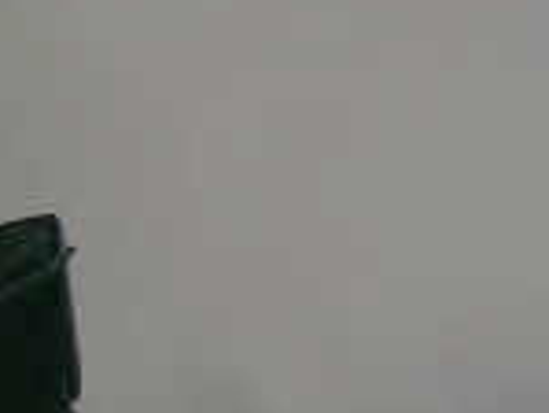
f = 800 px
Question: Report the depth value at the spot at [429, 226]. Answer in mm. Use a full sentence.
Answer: Relative to the camera, the spot at [429, 226] sits at a depth of 206 mm.

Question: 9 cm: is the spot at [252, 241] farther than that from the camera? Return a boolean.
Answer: true

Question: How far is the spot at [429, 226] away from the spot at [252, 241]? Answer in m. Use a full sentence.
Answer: The distance from the spot at [429, 226] to the spot at [252, 241] is 0.046 m.

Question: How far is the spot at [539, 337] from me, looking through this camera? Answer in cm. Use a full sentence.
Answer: Along the camera's viewing axis, the spot at [539, 337] is 17.5 cm out.

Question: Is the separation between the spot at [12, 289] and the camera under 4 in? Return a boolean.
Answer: true

